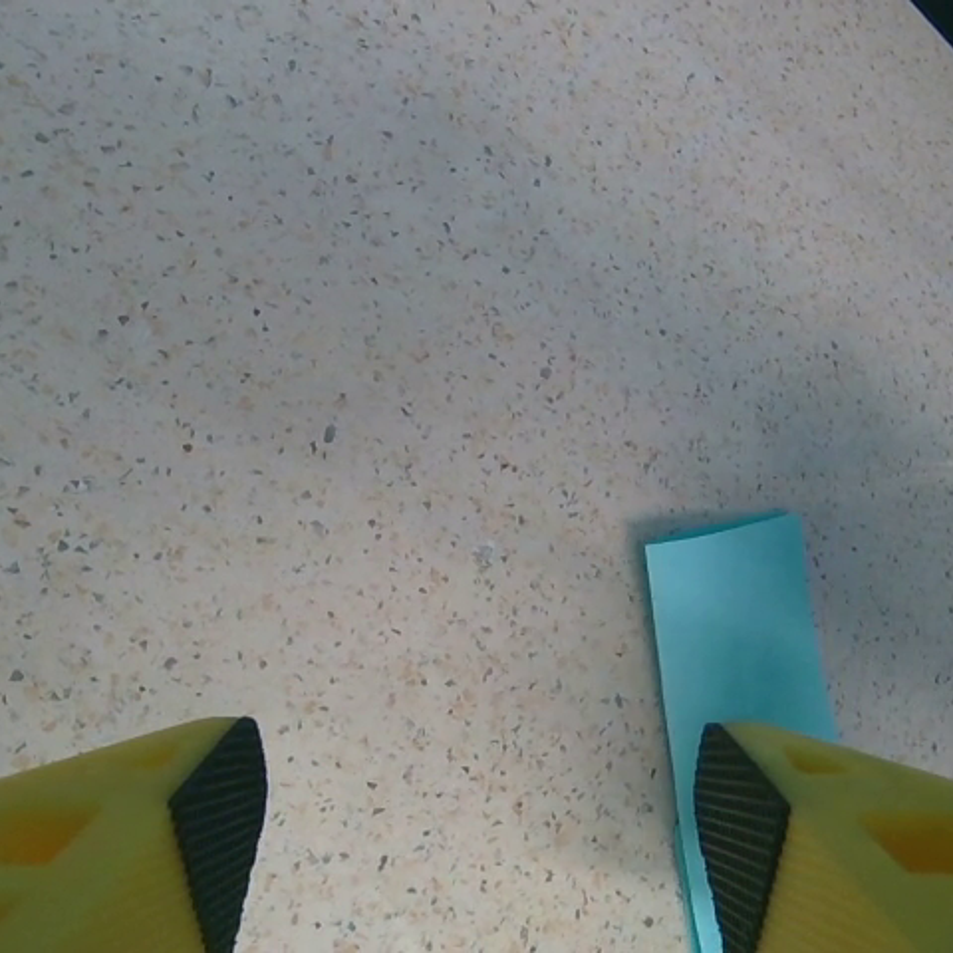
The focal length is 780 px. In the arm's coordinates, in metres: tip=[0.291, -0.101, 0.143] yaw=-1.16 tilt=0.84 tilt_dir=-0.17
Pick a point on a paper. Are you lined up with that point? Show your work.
Paper: pixel (739, 660)
Spot straight below the gripper: (218, 687)
Gap right in the picture ≈ 0.193 m
Gap up in the picture ≈ 0.005 m
Picture right, in the arm's axes = (cos(yaw), sin(yaw)) = (cos(-1.16), sin(-1.16)) = (0.399, -0.917)
Picture up, in the arm's axes = (-sin(yaw), cos(yaw)) = (0.917, 0.399)
Move = gap right * picture right + gap up * picture up = 0.193 * (0.399, -0.917) + 0.005 * (0.917, 0.399) = (0.082, -0.175) m
Goal = tip + move = (0.291, -0.101) + (0.082, -0.175) = (0.373, -0.276) m
Length of the move = sqrt(0.082^2 + (-0.175)^2) = 0.193 m
Lined up (within 0.02 m)? 0.193 >= 0.02, so no
